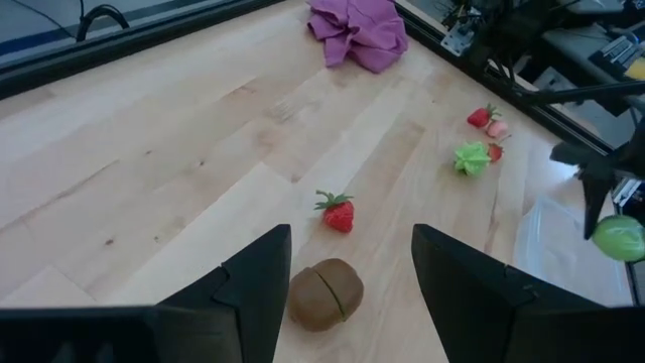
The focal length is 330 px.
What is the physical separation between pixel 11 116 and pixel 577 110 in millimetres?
1073

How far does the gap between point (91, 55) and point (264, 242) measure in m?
0.381

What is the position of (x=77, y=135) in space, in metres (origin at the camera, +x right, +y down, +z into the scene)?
(-0.233, -0.046, 0.304)

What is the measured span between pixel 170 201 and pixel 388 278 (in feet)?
0.740

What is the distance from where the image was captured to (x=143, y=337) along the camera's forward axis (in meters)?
0.035

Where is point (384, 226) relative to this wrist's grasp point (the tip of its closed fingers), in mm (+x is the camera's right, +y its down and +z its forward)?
(58, 29, 265)

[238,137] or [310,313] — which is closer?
[310,313]

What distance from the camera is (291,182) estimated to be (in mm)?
364

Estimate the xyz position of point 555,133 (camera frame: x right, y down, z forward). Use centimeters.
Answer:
(50.0, -11.1, 70.1)

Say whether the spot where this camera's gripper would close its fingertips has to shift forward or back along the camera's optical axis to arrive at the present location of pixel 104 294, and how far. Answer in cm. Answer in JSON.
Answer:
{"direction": "forward", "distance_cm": 12.9}

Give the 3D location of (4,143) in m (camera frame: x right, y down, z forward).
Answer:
(-0.274, -0.035, 0.276)

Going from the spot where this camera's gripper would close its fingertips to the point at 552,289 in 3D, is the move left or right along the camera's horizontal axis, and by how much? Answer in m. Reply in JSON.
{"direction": "right", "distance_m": 0.034}

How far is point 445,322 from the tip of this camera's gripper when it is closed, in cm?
3.7

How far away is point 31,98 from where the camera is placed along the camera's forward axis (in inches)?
12.16

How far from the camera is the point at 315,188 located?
0.372m

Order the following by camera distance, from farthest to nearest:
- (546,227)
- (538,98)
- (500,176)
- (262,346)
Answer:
(538,98), (500,176), (546,227), (262,346)

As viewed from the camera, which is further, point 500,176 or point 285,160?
point 500,176

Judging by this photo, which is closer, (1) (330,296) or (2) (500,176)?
(1) (330,296)

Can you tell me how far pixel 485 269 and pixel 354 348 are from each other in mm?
243

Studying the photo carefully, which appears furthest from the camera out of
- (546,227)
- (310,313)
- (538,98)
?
(538,98)

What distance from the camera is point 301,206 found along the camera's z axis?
34.9 centimetres

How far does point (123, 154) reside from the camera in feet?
1.015

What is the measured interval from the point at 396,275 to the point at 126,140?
11.98 inches

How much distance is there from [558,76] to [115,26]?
1.669 m

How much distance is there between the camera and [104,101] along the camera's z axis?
0.336 meters

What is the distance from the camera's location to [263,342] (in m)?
0.075

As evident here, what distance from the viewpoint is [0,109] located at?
0.957 feet
